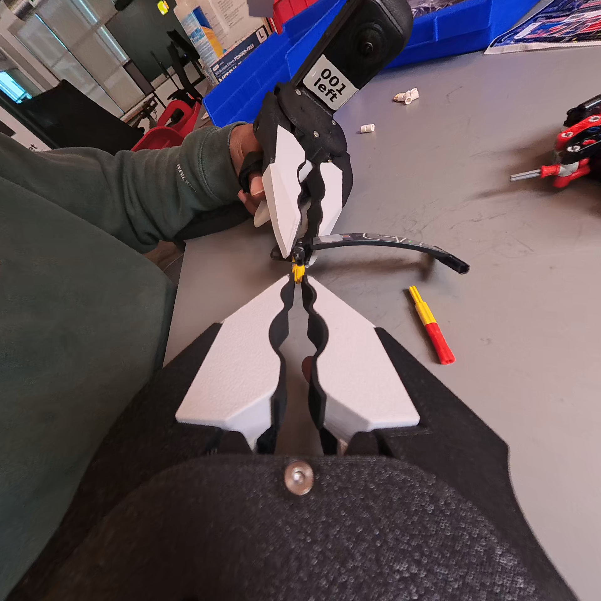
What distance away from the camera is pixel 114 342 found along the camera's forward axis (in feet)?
0.74

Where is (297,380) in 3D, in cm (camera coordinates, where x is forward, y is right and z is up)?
(17.8, -0.2, -5.7)

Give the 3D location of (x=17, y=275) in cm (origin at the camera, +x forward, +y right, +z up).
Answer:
(19.7, -22.0, 2.0)

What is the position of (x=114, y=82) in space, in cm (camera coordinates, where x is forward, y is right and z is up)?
(462.0, -340.4, 399.4)

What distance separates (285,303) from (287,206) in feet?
0.28

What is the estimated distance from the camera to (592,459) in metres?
0.10

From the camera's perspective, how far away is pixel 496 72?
0.27 m

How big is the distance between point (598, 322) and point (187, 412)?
0.603 ft

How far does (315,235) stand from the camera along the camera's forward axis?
17.3 centimetres

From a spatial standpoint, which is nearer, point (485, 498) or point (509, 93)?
point (485, 498)

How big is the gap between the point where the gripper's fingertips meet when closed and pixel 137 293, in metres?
0.22

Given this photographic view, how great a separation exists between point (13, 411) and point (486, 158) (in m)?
0.39

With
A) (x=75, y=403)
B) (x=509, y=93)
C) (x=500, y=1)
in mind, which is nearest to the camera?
(x=75, y=403)

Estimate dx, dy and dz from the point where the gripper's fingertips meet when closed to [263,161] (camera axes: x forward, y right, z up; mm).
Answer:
(32, -27, 87)

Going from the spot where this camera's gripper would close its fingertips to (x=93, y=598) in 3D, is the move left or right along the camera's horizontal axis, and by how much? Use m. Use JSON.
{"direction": "left", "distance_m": 0.030}

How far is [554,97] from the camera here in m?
0.21

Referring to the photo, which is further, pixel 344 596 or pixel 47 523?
pixel 47 523

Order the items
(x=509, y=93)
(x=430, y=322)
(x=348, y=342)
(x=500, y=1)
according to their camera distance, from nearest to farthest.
(x=348, y=342), (x=430, y=322), (x=509, y=93), (x=500, y=1)

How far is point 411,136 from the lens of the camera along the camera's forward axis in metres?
0.28

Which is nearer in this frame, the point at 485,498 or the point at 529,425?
the point at 485,498

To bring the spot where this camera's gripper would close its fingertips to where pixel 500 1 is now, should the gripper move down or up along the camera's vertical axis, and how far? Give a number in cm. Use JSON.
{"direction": "up", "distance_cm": 30.6}

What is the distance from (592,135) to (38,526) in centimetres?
40.3

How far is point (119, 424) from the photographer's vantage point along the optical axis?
0.06m

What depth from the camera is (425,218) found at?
0.21 metres

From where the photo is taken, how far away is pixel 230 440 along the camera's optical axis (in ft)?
0.19

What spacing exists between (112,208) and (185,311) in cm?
19.0

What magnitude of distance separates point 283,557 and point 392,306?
0.16m
